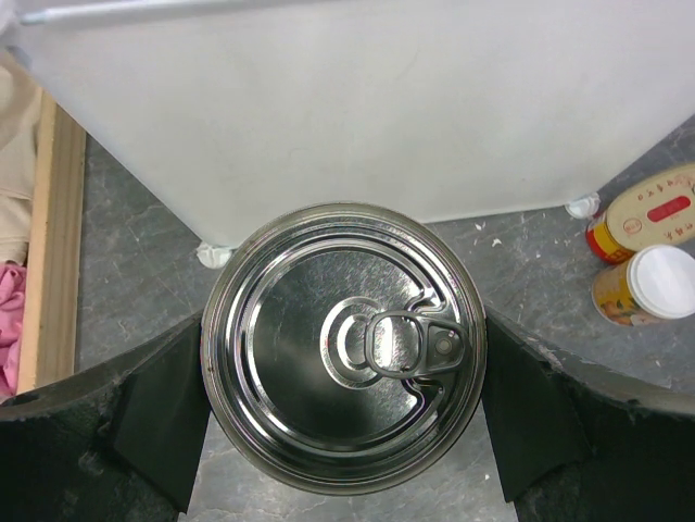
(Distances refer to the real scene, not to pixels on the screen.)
distance from the point at (x=396, y=427) to the point at (x=65, y=344) is roughly 0.42 m
In camera coordinates, the point at (x=125, y=325) has a depth of 0.43 m.
Comparing the point at (x=244, y=134) and the point at (x=142, y=438), the more distant object is the point at (x=244, y=134).
The point at (x=244, y=134) and the point at (x=364, y=151) are 0.08 m apart.
The estimated distance from the point at (x=142, y=438) to the point at (x=467, y=437) is 0.37 m.
The camera is separated from the point at (x=65, y=344) by 0.41 m.
The camera depth at the point at (x=467, y=437) is 0.40 m.
Of the point at (x=396, y=427) and the point at (x=364, y=151), the one with the larger depth is the point at (x=364, y=151).
